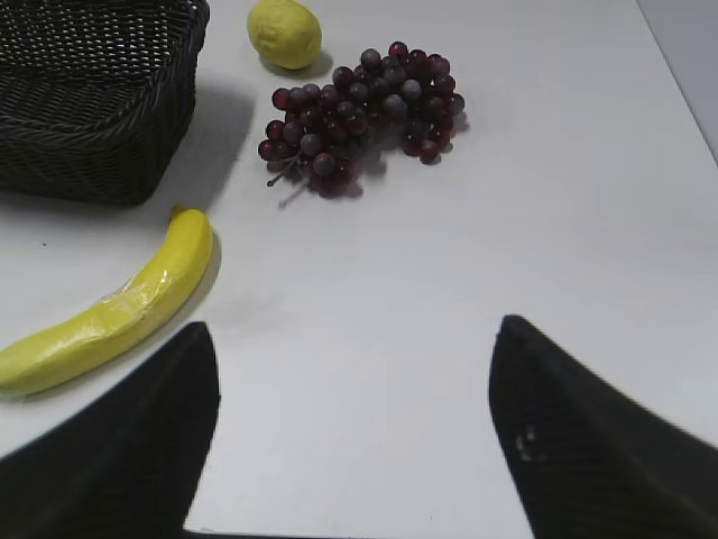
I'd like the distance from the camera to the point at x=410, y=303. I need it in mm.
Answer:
The distance between the lens and the point at x=410, y=303 is 392 millimeters.
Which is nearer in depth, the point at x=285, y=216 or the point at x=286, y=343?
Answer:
From the camera's viewpoint, the closer of the point at x=285, y=216 and the point at x=286, y=343 is the point at x=286, y=343.
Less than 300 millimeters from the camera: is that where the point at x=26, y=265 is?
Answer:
no
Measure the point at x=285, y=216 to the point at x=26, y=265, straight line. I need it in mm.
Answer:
The Euclidean distance from the point at x=285, y=216 to the point at x=26, y=265 measures 201 millimeters.
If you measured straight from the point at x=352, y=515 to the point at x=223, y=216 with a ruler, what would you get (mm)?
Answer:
The distance from the point at x=352, y=515 to the point at x=223, y=216 is 249 millimeters.
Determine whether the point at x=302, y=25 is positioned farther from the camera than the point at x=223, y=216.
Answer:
yes
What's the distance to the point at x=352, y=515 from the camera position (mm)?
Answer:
The point at x=352, y=515 is at a depth of 312 millimeters.
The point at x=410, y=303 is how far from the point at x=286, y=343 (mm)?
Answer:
Measured in 3D, the distance from the point at x=286, y=343 to the point at x=410, y=303 is 91 millimeters.
